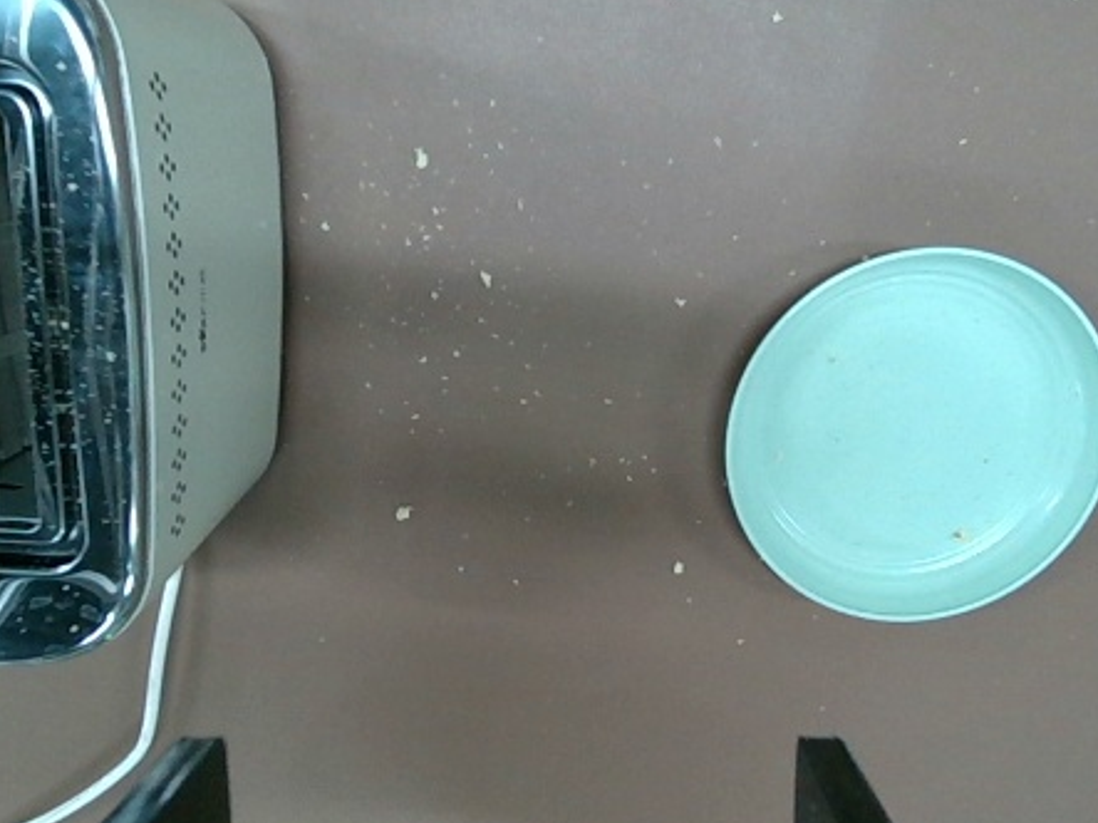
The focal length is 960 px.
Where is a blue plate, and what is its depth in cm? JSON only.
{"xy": [923, 427], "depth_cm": 50.3}
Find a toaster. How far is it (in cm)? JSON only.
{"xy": [48, 112], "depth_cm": 28.8}
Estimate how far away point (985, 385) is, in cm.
49.6
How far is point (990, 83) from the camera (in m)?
0.460
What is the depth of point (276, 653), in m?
0.541
